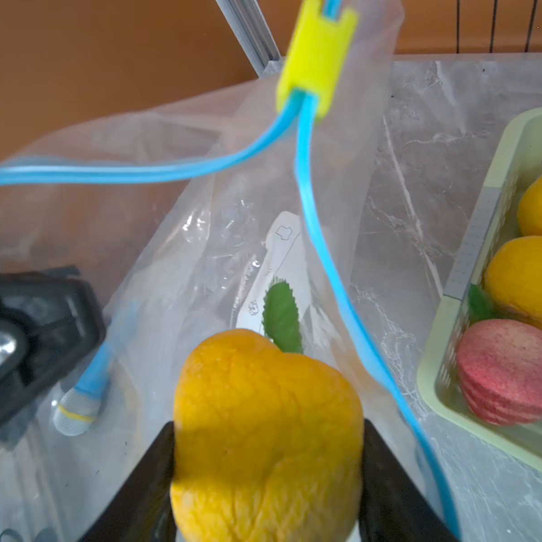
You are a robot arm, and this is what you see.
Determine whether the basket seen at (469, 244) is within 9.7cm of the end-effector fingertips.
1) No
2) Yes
1) No
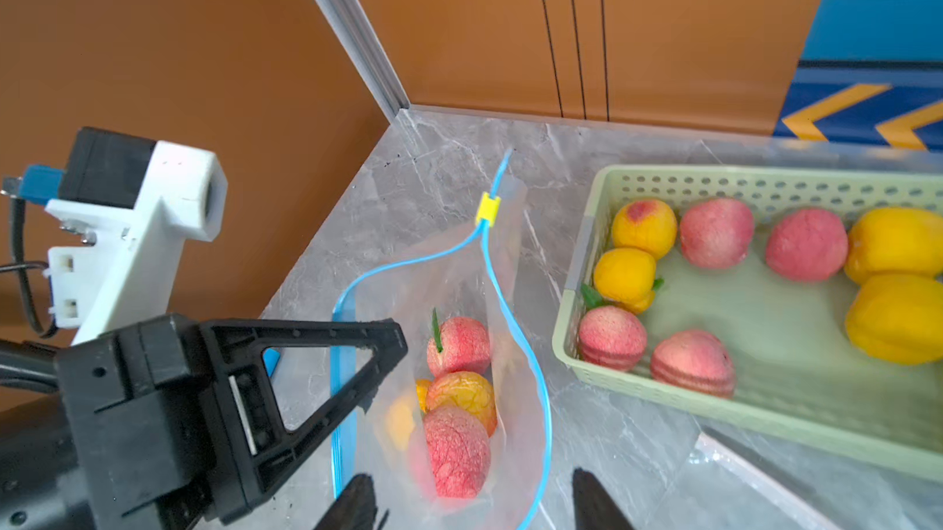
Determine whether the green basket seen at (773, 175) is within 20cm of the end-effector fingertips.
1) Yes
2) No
2) No
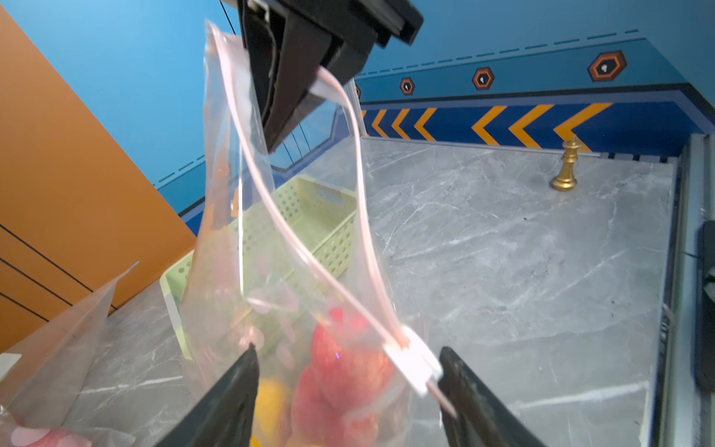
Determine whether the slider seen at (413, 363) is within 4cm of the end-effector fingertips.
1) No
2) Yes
2) Yes
